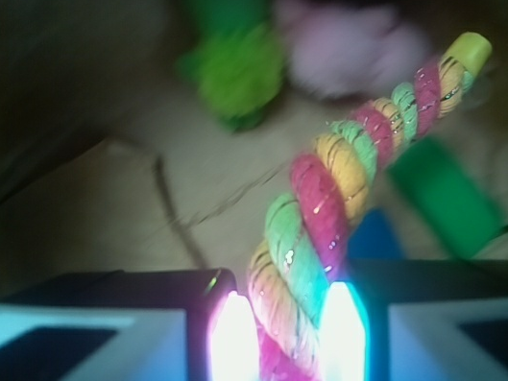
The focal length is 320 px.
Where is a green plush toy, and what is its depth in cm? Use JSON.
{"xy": [233, 73], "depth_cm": 13.5}
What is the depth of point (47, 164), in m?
0.165
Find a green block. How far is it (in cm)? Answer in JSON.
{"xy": [447, 195], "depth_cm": 15.9}
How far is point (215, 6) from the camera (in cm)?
12.8
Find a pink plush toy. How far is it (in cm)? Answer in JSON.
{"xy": [351, 39], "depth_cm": 13.0}
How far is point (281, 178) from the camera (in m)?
0.171
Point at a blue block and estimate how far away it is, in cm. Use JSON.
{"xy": [371, 236], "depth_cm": 16.1}
